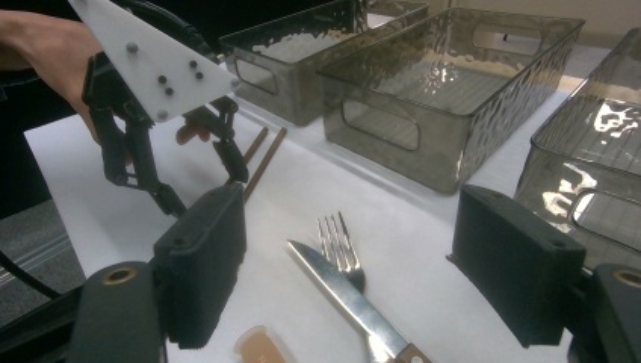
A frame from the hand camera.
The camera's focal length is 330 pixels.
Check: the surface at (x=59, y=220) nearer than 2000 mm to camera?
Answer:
yep
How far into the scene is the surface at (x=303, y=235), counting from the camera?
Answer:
258 mm
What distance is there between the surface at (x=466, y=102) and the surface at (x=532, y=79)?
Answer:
92 mm
